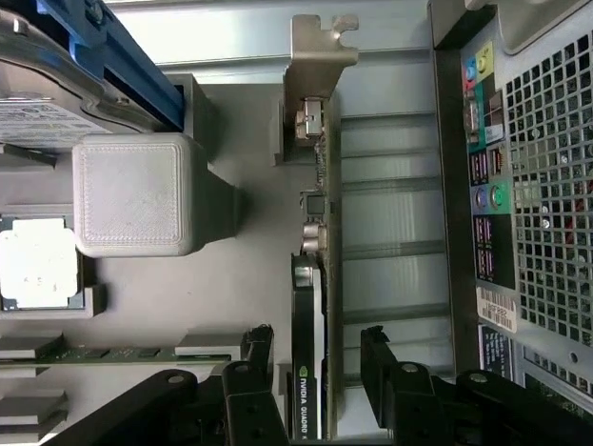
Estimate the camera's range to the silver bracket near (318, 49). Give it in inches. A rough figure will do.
about 4 inches

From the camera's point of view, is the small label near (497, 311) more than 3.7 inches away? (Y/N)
Y

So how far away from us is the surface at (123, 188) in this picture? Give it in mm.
about 84 millimeters

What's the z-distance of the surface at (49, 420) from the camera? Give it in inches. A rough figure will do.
about 8 inches

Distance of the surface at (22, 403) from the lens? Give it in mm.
about 216 millimeters

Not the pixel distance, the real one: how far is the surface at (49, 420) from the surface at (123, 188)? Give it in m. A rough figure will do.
about 0.20 meters

